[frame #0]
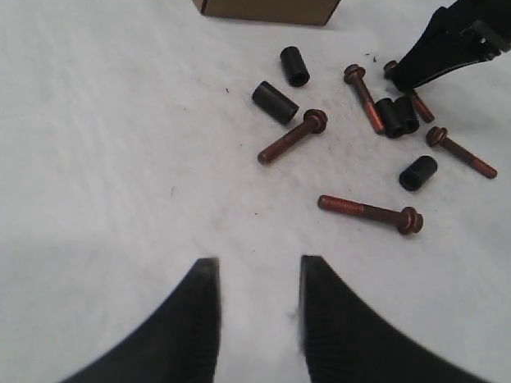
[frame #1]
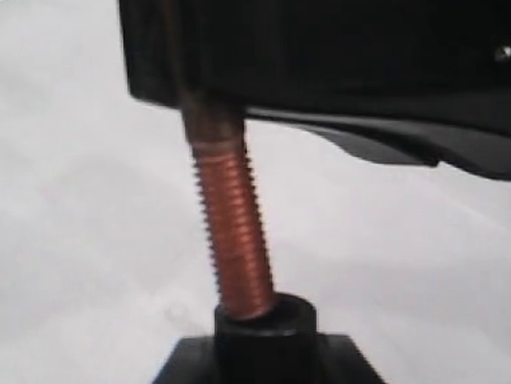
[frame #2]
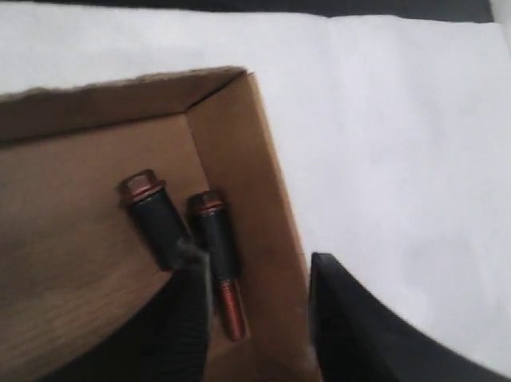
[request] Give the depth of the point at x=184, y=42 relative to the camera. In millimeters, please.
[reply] It's 206 millimeters away.
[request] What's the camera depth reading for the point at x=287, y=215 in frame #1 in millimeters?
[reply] I'd estimate 565 millimeters.
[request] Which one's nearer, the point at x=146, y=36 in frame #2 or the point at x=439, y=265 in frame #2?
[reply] The point at x=146, y=36 in frame #2 is closest.
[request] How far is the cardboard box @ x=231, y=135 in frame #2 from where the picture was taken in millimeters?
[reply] It's about 181 millimeters away.
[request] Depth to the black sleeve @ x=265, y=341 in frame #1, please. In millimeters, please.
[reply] About 103 millimeters.
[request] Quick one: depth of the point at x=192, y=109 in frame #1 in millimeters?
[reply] It's 103 millimeters away.
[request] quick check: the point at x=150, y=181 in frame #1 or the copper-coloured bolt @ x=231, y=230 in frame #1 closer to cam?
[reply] I'd say the copper-coloured bolt @ x=231, y=230 in frame #1.
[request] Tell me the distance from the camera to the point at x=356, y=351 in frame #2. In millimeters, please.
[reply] Roughly 74 millimeters from the viewpoint.
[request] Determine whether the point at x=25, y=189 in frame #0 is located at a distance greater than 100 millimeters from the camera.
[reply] Yes.
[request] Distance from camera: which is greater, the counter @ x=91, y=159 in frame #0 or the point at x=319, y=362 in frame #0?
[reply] The counter @ x=91, y=159 in frame #0 is deeper.
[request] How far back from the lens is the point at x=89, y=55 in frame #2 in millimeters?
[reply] It's about 174 millimeters away.
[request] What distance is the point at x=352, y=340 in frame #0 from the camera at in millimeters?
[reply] The depth is 76 millimeters.
